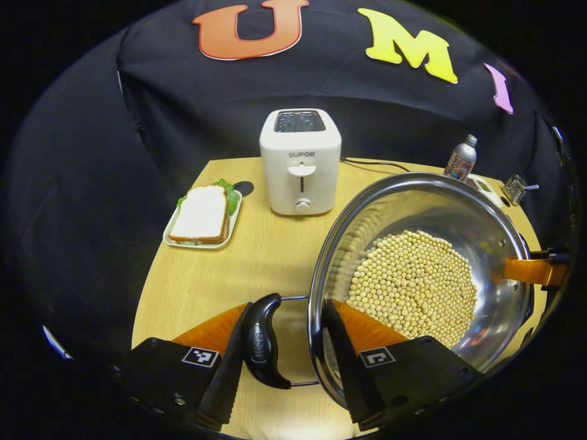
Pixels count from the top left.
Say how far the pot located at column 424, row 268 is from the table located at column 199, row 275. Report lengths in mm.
278 mm

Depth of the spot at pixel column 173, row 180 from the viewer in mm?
578 mm

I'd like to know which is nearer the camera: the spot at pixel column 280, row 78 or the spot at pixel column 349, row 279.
The spot at pixel column 349, row 279

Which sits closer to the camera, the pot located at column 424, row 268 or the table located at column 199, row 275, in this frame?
The pot

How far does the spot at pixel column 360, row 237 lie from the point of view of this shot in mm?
189 mm

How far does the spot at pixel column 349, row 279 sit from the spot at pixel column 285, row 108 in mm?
493 mm

